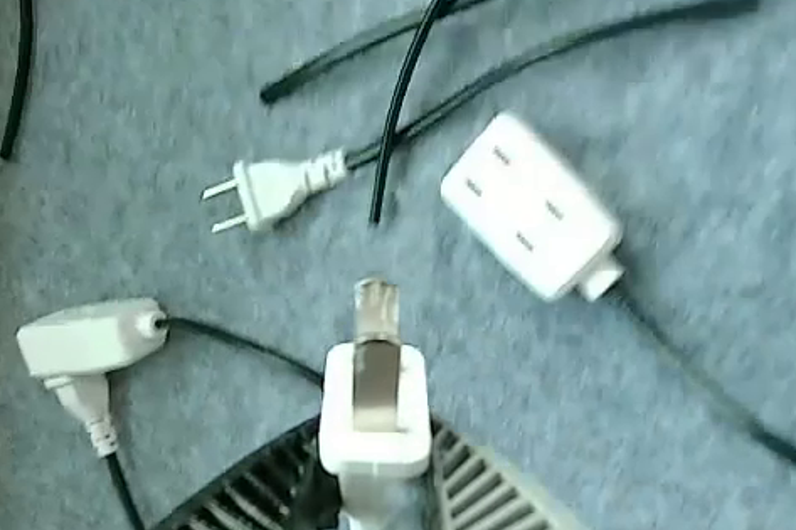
The outlet socket sits eight inches from the camera.
Comparing the two-prong plug with the grey carpeted tabletop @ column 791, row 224, the object at greater depth is the grey carpeted tabletop.
The actual length of the outlet socket is close to two inches.
The straight-line distance between the outlet socket @ column 530, row 204 and the grey carpeted tabletop is three inches.
